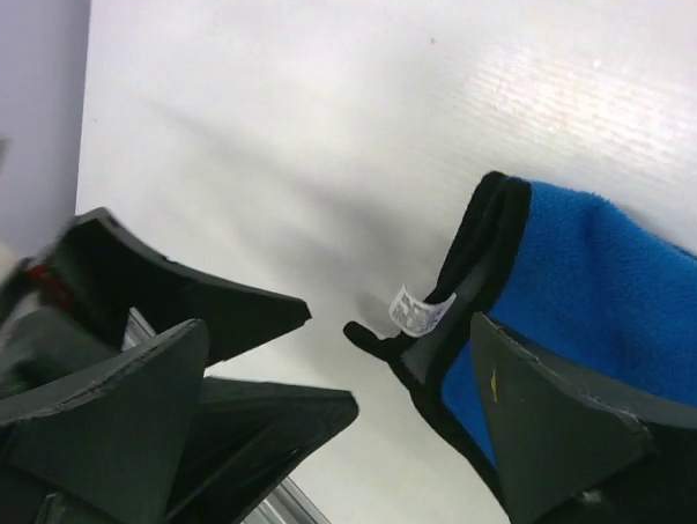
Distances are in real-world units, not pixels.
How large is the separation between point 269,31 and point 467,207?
0.627 feet

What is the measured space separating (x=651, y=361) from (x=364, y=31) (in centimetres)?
21.5

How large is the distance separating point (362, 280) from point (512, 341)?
0.168 m

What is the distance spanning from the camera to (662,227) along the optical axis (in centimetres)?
17.7

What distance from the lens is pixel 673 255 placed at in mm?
155

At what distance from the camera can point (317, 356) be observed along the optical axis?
1.034ft

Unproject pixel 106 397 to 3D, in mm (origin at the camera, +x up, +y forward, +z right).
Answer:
(-26, 88, -47)

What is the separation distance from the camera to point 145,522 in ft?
0.339

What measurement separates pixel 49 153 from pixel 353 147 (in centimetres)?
43.0

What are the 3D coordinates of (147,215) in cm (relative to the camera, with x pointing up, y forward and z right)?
(4.5, 44.5, -19.5)

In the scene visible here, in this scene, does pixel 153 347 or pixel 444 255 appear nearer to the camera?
pixel 153 347

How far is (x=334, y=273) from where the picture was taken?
295 mm

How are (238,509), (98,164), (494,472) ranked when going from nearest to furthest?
(238,509), (494,472), (98,164)

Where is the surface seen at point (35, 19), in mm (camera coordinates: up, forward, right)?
(240, 453, -309)

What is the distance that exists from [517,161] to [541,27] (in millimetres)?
57

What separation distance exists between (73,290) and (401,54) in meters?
0.193

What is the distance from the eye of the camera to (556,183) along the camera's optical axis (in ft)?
0.659

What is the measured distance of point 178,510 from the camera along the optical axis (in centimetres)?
15.7

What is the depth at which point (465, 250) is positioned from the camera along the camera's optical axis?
205mm

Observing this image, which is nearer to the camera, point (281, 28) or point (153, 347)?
point (153, 347)

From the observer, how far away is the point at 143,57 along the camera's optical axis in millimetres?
414

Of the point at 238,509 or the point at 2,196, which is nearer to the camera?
the point at 238,509

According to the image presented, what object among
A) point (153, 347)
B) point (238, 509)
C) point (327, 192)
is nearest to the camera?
point (153, 347)
